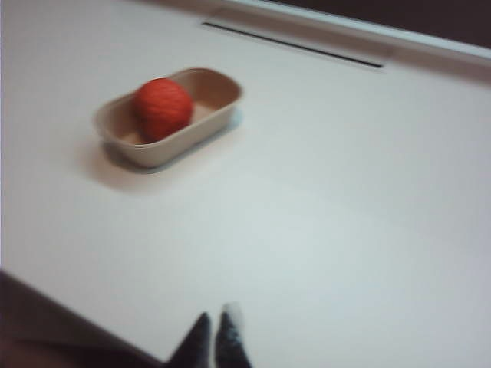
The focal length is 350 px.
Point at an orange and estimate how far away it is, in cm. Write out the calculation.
Position in the image: (162, 109)
Edge pixels: (137, 117), (191, 96)
Size in the image = √((191 − 137)² + (117 − 96)²) = 58 px
Physical size ≈ 7.1 cm
Depth = focal length × physical size ÷ size in the image = 350 × 7.1 ÷ 58 = 42.8 cm
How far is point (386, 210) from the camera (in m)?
0.395
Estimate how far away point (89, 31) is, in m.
0.683
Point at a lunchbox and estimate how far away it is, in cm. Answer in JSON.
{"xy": [170, 149], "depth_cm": 40.8}
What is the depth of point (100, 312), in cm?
30.4
